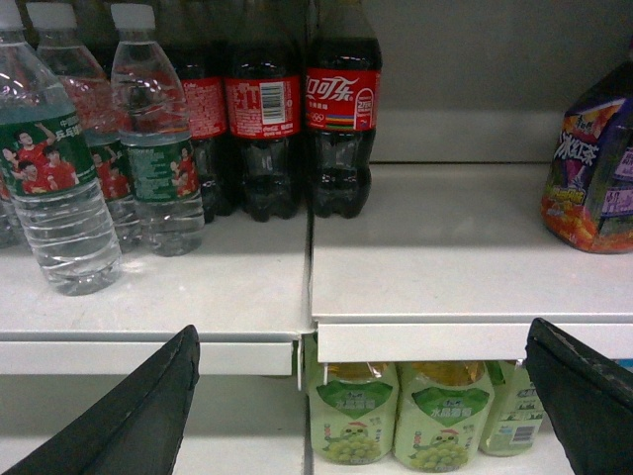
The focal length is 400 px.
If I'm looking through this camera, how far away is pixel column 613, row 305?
32.4 cm

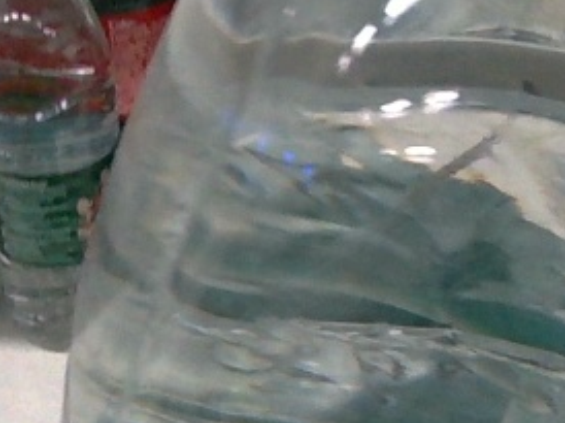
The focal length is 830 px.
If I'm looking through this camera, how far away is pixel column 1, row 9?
33.3 cm

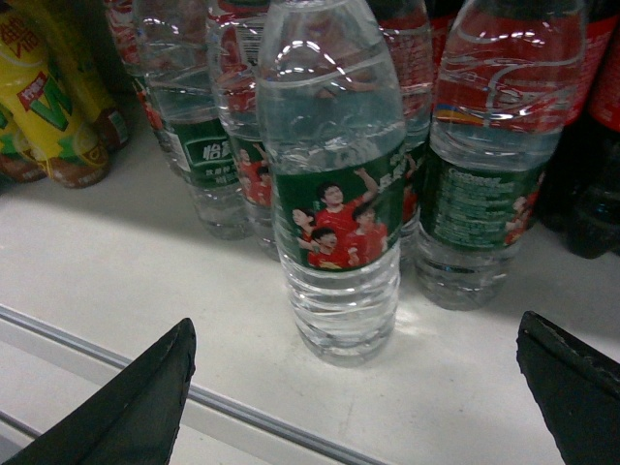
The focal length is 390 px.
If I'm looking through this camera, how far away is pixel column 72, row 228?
38.0 cm

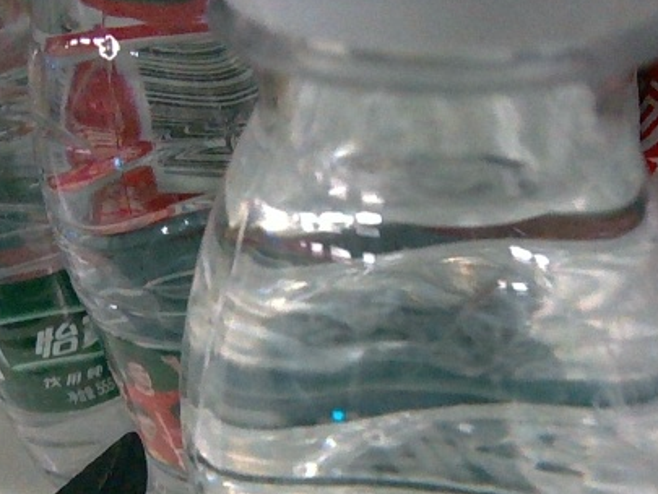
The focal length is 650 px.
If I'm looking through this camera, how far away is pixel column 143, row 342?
15.2 cm

